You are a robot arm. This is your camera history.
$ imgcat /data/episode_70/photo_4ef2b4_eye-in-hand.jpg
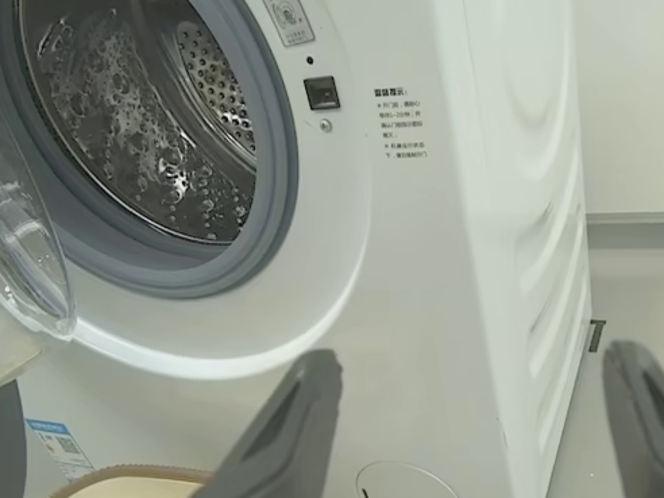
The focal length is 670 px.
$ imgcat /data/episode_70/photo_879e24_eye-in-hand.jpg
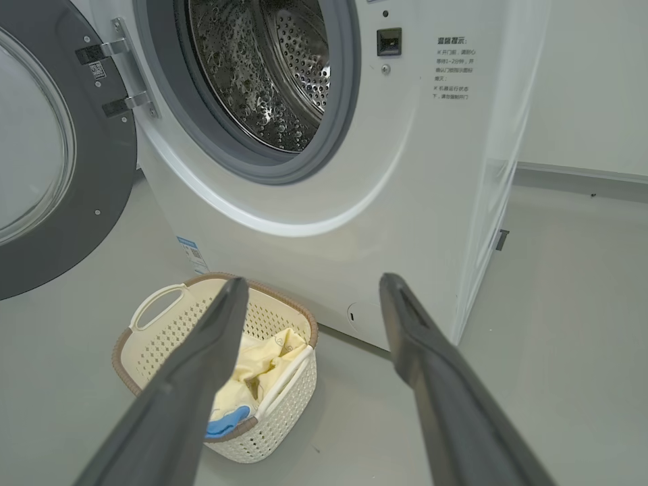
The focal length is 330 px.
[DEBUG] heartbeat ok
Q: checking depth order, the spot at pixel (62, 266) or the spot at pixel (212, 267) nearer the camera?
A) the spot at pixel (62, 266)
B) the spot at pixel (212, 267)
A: A
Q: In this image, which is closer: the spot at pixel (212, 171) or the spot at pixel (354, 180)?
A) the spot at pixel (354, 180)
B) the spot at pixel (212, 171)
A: A
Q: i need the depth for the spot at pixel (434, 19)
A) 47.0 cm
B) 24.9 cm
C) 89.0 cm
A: B
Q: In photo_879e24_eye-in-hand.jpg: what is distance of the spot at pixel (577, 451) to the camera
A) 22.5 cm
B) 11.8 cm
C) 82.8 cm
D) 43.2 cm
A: D
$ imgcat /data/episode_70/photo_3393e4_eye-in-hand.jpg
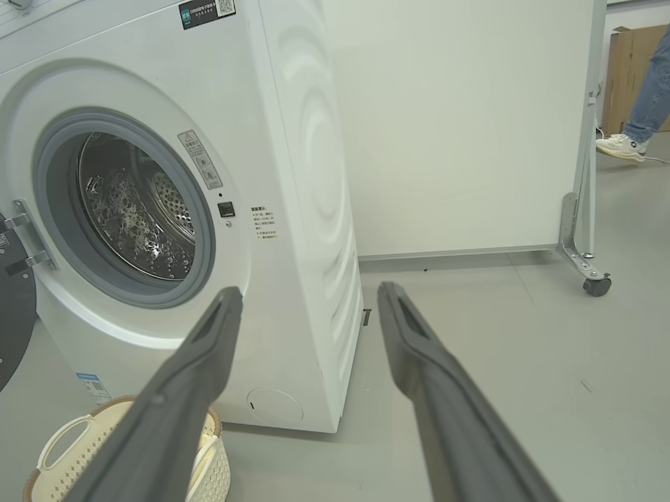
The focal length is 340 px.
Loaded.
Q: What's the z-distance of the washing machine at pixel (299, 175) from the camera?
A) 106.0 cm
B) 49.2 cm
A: B
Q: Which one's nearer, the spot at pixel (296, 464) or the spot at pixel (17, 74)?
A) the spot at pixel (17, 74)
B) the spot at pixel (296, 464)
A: A
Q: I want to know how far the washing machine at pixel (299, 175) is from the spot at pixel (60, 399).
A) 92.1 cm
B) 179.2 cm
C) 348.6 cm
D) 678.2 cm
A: A
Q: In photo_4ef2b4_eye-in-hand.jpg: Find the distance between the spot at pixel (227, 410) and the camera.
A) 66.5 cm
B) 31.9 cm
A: A
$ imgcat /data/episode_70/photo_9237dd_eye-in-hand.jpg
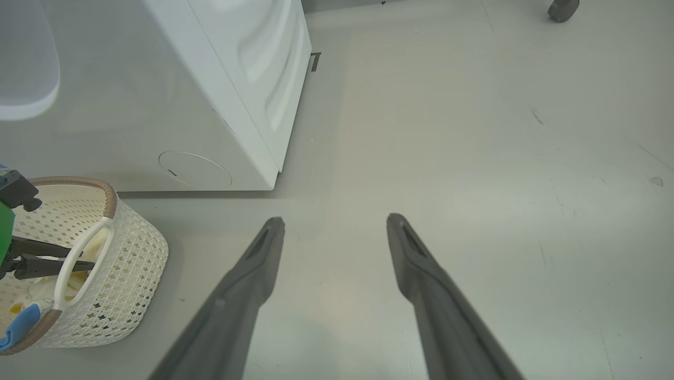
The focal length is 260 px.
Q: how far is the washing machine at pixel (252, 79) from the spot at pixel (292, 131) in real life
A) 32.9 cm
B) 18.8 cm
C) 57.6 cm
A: B
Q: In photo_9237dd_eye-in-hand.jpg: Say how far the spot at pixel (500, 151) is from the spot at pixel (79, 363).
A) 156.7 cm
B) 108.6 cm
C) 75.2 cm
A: C
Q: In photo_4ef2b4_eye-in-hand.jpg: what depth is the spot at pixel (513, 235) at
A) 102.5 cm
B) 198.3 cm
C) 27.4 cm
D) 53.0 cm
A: D
